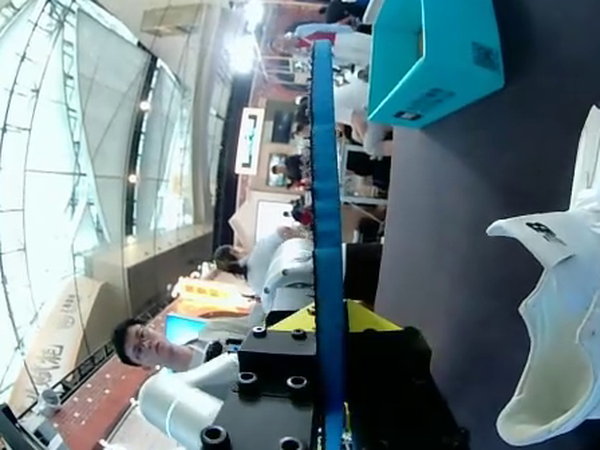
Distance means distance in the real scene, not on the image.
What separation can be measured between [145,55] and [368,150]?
5278 millimetres

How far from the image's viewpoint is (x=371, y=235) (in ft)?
9.039

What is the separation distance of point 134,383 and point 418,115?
3.902m

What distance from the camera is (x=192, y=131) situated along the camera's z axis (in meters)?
6.024

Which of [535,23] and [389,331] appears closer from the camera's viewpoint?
[389,331]

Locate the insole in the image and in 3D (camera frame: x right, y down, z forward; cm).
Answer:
[327, 204], at (0.7, -0.6, 7.6)

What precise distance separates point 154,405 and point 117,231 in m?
5.376

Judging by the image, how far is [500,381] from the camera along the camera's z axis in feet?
0.887

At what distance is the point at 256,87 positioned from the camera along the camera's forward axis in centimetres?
614.0

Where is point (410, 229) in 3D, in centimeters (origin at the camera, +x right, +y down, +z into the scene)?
(28.1, 1.5, 68.3)

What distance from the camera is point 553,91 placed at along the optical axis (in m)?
0.199

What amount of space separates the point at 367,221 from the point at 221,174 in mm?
5126

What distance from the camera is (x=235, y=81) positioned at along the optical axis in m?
6.107

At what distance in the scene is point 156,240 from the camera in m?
5.823

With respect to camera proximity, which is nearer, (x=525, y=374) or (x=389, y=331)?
(x=389, y=331)

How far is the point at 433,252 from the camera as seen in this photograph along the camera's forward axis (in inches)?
21.33

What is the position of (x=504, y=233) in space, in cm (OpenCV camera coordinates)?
(10.9, 0.7, 12.3)

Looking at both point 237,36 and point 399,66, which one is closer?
point 399,66

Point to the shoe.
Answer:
[583,297]
